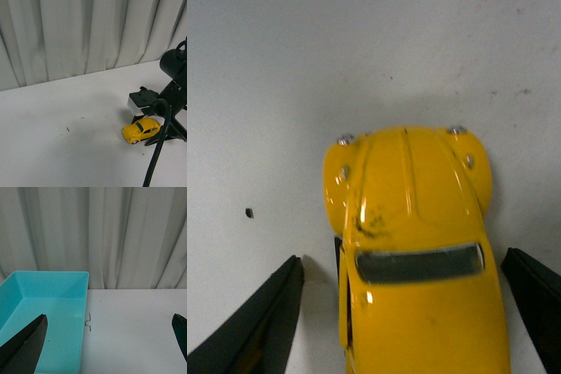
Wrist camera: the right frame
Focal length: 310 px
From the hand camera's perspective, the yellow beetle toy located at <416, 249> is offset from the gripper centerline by 1.8 cm up.
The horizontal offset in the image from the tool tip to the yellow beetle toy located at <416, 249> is 0.5 cm right.
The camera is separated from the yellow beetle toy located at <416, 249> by 7.8 cm.
